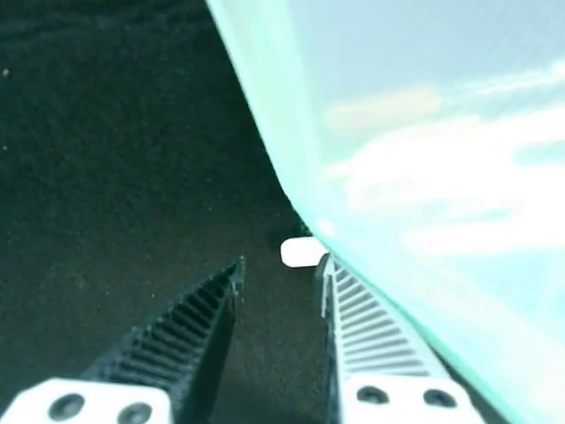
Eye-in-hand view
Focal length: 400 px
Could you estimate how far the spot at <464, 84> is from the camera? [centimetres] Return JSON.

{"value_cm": 14.6}

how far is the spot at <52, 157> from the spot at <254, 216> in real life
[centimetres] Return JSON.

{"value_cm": 7.9}

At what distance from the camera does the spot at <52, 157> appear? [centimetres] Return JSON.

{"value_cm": 15.1}

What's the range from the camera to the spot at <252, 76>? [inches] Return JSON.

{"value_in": 5.7}

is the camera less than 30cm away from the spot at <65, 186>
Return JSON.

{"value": true}

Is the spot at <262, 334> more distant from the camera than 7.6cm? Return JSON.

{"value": true}

